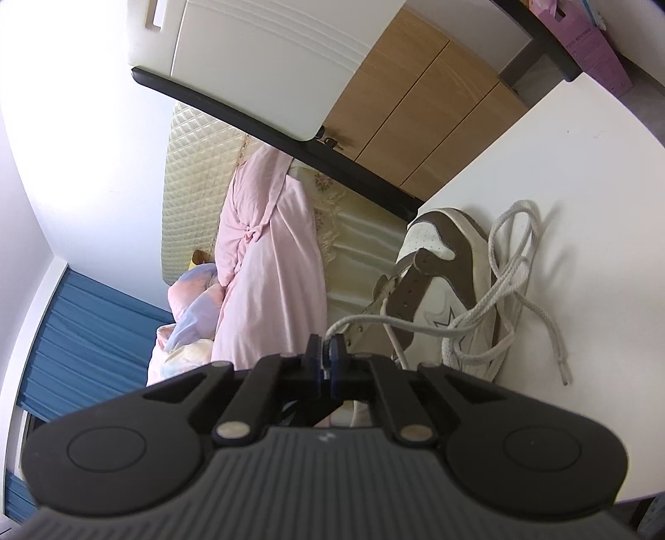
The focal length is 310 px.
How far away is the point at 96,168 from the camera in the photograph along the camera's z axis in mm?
1438

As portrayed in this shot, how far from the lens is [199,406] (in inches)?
2.56

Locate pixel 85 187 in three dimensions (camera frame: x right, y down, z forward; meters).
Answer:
(-1.615, -0.545, 1.583)

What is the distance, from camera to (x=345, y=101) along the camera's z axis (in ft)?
2.05

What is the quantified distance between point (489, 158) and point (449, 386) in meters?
0.34

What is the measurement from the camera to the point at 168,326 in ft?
4.56

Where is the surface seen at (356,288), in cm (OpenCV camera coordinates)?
(7.5, 4.7, 72.5)

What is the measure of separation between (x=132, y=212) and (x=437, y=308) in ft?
6.75

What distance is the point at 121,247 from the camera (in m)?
2.11

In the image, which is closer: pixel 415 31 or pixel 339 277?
pixel 415 31

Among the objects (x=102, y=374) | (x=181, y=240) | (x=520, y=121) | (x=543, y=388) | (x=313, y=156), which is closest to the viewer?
(x=543, y=388)

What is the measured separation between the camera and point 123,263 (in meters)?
2.33

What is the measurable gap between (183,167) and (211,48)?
1.06 metres

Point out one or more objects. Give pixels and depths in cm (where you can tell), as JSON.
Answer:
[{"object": "table", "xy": [582, 166], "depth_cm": 18.6}, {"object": "sneaker", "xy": [441, 291], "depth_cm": 24.1}, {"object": "lace", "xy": [374, 320]}]

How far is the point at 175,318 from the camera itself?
1278 millimetres

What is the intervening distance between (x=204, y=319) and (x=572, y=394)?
1087 millimetres

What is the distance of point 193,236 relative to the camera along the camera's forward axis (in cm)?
162.7

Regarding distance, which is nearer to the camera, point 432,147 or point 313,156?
point 313,156
